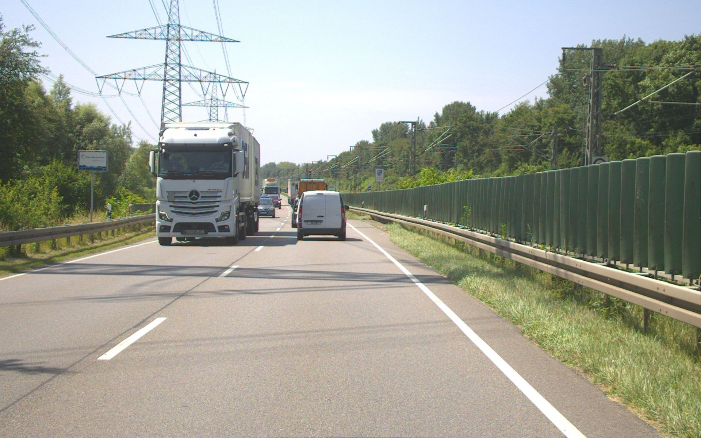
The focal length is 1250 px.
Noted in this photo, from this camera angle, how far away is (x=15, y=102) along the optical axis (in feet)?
246

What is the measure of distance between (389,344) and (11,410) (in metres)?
5.19

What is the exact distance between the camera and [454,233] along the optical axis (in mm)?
35122

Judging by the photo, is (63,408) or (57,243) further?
(57,243)

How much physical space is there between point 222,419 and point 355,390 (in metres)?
1.69

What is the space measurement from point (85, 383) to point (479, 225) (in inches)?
871

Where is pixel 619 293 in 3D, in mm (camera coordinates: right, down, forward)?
(2979, 860, 13757)

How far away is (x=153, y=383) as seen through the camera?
10291mm

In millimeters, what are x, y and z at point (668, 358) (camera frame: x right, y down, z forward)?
(2853, 1275, 11134)

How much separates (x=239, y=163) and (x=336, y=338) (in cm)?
2787

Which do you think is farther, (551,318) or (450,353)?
(551,318)

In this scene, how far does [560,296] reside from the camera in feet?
57.4

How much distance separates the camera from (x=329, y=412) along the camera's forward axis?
8.93 metres

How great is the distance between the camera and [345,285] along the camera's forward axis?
2155 centimetres

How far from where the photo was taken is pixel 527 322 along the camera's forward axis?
49.0ft

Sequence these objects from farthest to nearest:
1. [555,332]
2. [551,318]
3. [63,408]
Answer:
[551,318] > [555,332] > [63,408]

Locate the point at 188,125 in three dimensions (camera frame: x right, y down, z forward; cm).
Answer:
(-533, -296, 4170)

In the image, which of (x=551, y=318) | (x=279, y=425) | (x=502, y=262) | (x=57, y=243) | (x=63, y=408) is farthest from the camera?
(x=57, y=243)

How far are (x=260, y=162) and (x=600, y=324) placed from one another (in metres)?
34.1

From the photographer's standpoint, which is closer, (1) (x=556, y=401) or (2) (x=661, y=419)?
(2) (x=661, y=419)

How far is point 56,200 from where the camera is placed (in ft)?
193

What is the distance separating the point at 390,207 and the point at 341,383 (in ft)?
218

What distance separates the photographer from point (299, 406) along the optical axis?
9.14 meters
